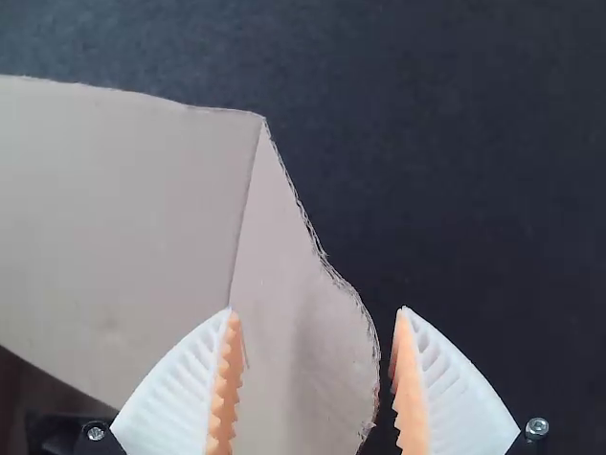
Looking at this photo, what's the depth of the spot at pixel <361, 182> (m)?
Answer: Around 0.326 m.
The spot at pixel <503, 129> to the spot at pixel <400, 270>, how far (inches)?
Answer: Estimated: 4.9 in.
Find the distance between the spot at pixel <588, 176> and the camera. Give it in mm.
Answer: It's roughly 310 mm from the lens.
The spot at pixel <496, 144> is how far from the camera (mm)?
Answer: Around 326 mm.
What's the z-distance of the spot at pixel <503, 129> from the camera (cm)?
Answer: I'd say 32.9 cm.
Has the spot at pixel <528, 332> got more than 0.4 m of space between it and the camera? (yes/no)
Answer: no
